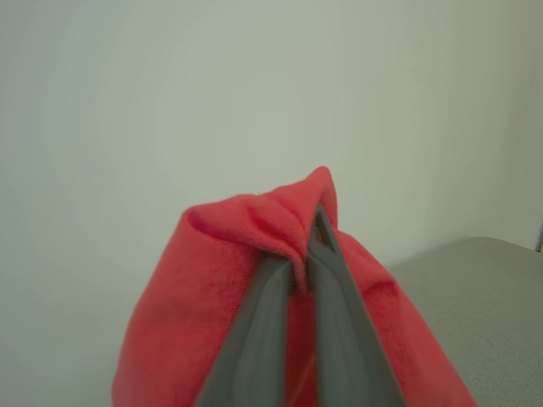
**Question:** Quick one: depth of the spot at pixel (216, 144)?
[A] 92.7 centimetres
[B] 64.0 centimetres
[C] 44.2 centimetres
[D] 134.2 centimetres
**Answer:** C

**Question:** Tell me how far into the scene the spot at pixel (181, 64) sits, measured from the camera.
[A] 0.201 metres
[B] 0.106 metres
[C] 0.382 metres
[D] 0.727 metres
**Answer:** C

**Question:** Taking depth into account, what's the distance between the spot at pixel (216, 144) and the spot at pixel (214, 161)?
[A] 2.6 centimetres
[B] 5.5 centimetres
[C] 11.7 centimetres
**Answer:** A

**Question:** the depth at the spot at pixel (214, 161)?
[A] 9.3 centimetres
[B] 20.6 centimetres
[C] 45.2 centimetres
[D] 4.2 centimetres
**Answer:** C

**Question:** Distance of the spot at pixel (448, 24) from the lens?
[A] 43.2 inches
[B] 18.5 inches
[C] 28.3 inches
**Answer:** B

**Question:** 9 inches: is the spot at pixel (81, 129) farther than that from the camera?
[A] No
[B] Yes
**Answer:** B

